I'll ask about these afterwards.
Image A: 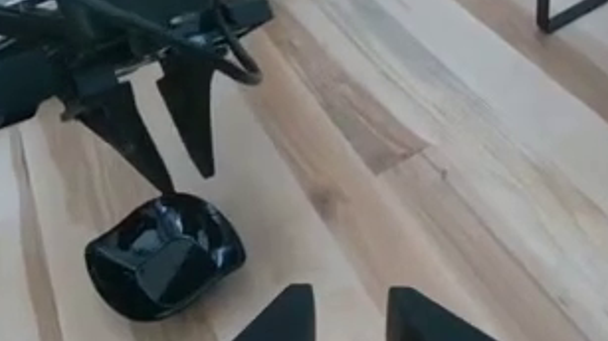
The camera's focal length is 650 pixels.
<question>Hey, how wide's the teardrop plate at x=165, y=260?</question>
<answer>8.4 cm</answer>
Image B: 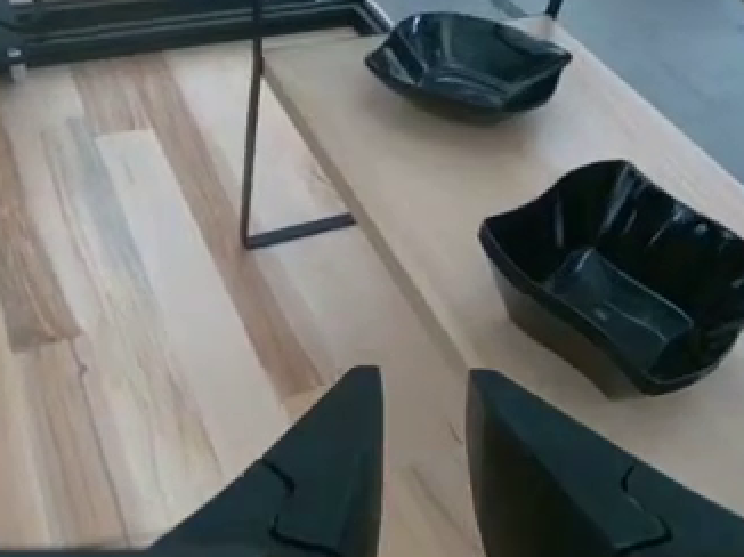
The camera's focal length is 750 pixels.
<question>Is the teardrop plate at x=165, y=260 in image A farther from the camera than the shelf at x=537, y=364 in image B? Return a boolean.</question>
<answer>True</answer>
